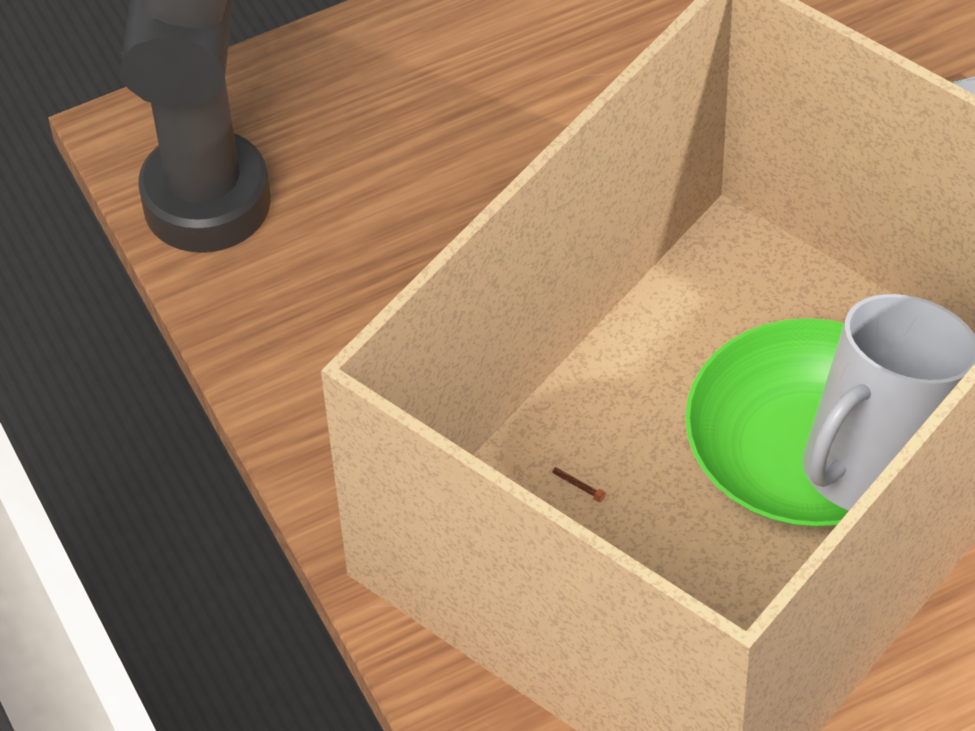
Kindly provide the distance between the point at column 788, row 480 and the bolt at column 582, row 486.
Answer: around 0.4 ft
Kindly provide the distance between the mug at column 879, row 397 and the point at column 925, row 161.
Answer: around 0.6 ft
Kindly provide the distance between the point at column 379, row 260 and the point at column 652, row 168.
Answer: around 0.7 ft
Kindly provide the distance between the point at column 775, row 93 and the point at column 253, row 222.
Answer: around 1.2 ft
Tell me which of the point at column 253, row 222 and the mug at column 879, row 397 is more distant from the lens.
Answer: the point at column 253, row 222
